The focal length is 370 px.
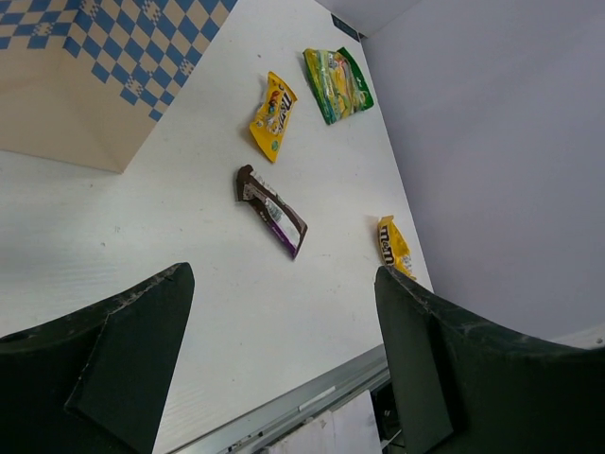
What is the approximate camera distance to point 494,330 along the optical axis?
0.08 meters

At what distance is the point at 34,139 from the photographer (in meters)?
0.29

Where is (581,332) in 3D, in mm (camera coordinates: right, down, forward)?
(532, 189, 682)

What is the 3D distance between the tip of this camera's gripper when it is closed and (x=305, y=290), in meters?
0.36

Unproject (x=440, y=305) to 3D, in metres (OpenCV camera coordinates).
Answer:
(0.039, 0.020, 0.099)

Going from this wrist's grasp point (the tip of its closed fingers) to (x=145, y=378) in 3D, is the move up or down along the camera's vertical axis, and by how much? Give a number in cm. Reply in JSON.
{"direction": "down", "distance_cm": 2.5}

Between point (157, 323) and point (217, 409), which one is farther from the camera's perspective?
point (217, 409)

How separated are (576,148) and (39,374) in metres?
0.86

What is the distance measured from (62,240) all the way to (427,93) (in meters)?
0.81

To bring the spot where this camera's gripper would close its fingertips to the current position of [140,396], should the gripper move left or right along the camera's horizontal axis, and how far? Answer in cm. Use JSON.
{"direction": "left", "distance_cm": 3.8}

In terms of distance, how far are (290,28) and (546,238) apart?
0.63 m

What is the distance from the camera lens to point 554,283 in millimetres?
710

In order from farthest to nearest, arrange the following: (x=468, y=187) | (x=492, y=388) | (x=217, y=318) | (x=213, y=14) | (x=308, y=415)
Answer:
(x=468, y=187) > (x=308, y=415) > (x=217, y=318) > (x=213, y=14) > (x=492, y=388)

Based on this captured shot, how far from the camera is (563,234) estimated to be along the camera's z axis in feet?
2.29

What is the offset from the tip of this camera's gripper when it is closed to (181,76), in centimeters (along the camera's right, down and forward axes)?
(-7.0, -11.9, 9.6)

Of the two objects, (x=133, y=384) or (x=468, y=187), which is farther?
(x=468, y=187)

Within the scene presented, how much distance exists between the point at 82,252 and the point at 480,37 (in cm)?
85.4

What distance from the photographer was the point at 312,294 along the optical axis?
0.51 meters

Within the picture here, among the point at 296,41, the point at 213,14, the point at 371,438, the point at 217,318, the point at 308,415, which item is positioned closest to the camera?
the point at 213,14

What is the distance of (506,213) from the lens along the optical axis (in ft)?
2.49

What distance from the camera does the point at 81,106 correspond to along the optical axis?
0.928 ft

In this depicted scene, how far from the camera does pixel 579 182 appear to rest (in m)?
0.68

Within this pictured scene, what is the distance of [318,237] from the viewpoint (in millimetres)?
557

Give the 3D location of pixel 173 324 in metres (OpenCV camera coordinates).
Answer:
(-0.042, 0.033, 0.128)

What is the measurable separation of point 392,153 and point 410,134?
3.36 inches

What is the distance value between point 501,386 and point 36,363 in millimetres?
76

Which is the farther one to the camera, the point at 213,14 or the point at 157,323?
the point at 213,14
